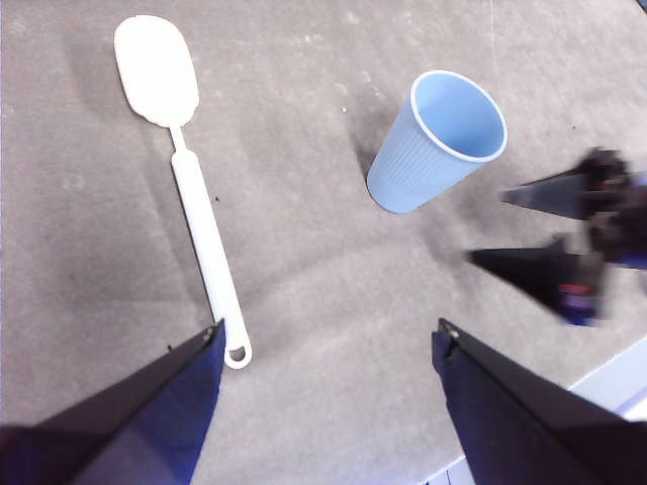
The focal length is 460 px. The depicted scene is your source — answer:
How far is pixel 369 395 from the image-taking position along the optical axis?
1.126ft

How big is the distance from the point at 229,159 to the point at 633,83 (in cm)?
64.5

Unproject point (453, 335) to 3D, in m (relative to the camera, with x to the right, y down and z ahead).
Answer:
(0.031, 0.024, 0.117)

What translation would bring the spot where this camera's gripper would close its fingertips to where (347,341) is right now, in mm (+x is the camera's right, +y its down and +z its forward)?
(12, 49, 222)

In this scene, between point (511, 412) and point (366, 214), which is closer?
point (511, 412)

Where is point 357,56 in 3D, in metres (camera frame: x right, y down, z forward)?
(0.029, -0.205, 0.503)

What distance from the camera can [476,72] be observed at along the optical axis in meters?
0.56

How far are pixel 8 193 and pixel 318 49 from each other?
319 millimetres

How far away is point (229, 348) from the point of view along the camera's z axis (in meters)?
0.32

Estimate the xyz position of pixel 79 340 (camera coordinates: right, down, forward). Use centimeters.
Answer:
(-15.8, 6.1, 29.0)

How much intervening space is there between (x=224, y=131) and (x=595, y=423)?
0.37 metres

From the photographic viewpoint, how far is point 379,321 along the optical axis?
0.37 meters

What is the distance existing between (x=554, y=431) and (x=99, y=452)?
0.07 meters

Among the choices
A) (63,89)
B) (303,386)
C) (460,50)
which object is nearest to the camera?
(303,386)

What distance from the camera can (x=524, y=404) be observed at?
85mm

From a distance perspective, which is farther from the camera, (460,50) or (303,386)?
(460,50)

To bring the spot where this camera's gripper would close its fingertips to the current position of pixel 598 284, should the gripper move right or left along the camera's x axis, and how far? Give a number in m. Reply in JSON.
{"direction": "right", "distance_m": 0.166}

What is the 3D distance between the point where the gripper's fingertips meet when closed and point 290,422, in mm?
208

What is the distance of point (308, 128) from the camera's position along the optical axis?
0.43 meters

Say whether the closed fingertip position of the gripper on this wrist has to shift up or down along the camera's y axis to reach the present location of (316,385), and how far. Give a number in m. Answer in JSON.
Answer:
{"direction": "down", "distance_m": 0.076}

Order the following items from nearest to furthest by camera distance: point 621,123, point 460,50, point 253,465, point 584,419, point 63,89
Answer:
1. point 584,419
2. point 253,465
3. point 63,89
4. point 460,50
5. point 621,123

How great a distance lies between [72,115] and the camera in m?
0.35

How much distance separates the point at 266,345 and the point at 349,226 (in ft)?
0.42

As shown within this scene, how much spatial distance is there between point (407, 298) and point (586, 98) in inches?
17.43

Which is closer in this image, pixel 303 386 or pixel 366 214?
pixel 303 386

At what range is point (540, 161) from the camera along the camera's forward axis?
536 millimetres

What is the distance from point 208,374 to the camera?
0.11 m
